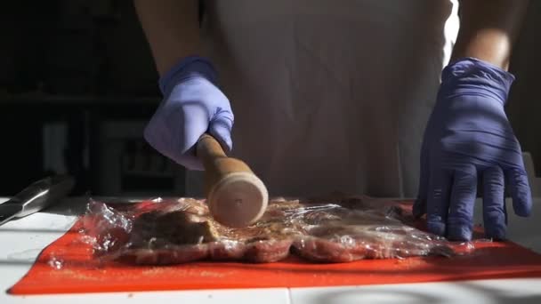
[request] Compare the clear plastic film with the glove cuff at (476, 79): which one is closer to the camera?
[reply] the clear plastic film
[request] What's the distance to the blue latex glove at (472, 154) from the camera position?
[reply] ~1.16 meters
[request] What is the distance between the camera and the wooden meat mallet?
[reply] ~0.97 meters
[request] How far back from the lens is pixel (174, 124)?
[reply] ~1.17 meters
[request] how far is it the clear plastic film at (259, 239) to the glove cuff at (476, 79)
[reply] ~0.40 meters
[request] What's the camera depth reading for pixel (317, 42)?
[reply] ~1.42 meters
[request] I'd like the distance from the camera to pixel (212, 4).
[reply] ~1.48 meters
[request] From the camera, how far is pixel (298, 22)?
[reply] ~1.41 meters
